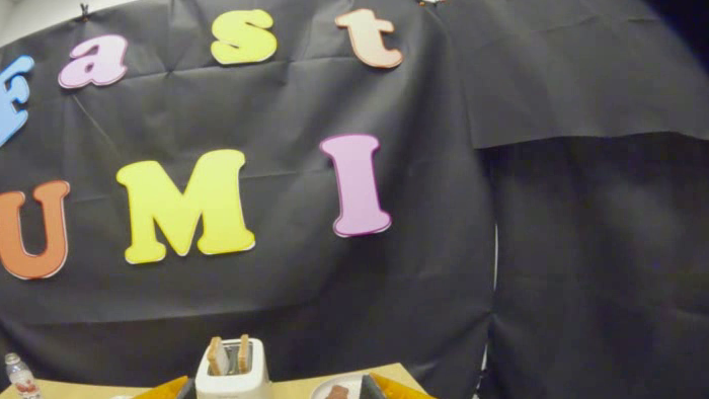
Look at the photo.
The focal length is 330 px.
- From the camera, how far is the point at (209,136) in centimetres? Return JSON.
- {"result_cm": 81.1}
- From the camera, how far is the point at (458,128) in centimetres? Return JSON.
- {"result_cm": 103.5}
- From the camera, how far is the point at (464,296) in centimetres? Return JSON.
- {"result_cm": 96.2}
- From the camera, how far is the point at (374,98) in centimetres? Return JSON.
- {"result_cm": 96.5}
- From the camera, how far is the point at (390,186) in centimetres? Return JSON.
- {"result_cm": 93.3}
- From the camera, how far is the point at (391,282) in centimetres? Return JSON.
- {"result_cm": 90.3}
